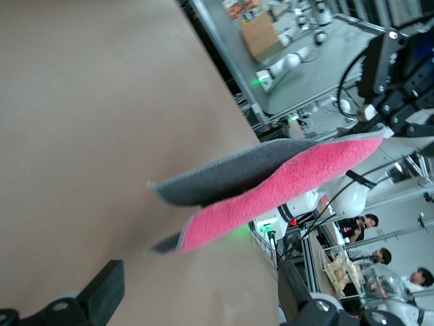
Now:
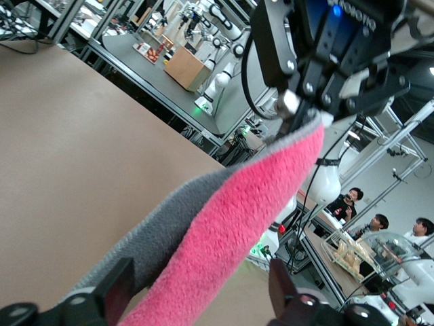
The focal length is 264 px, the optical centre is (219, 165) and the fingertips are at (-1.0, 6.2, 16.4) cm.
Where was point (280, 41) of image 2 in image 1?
[382, 70]
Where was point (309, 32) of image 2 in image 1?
[406, 68]
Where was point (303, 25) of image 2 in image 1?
[405, 62]
